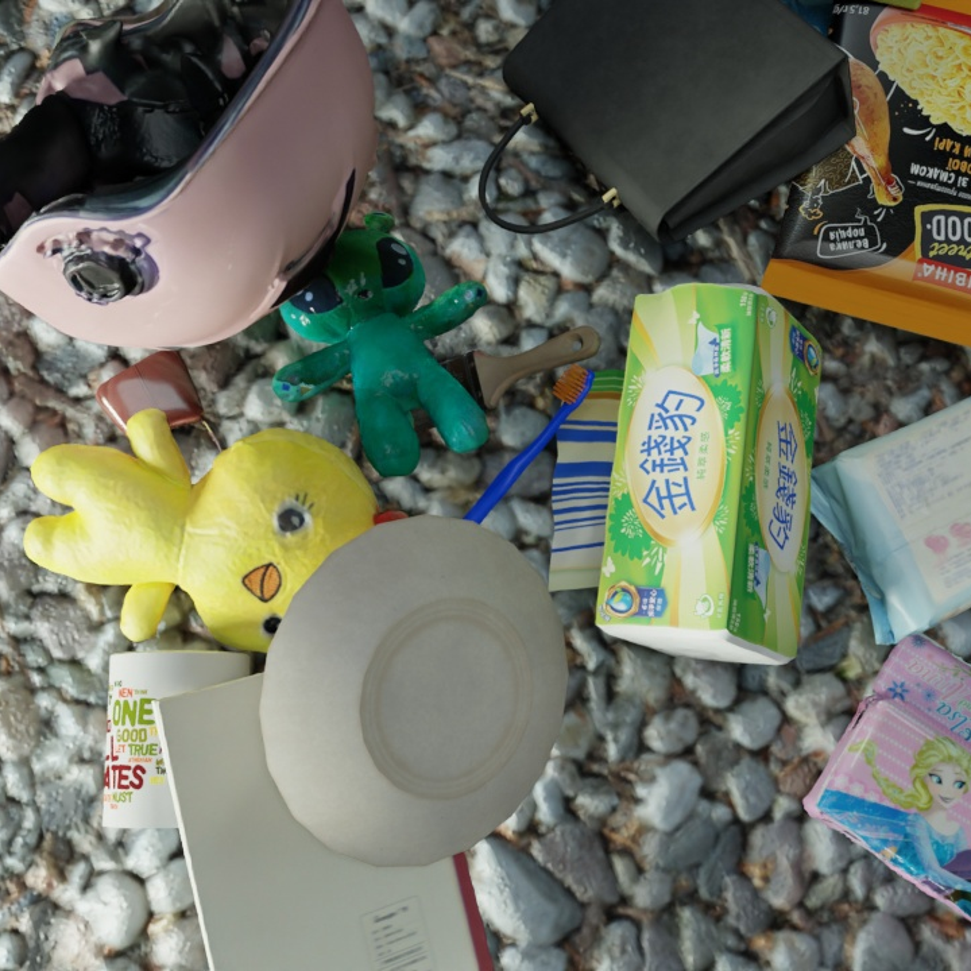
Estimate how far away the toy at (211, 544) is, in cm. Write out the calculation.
Opposite edges: (32, 464), (398, 518)
Actual span ≈ 20.2 cm
Span in the image = √((398 − 32)² + (518 − 464)²) = 370 px
Focal length ≈ 1240 px
Distance = focal length × actual span / span in the image = 1240 × 20.2 / 370 = 67.7 cm
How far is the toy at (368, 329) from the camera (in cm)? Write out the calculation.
Opposite edges: (383, 213), (383, 477)
Actual span ≈ 15.1 cm
Span in the image = 477 − 213 = 264 px
Distance = focal length × actual span / span in the image = 1240 × 15.1 / 264 = 70.9 cm
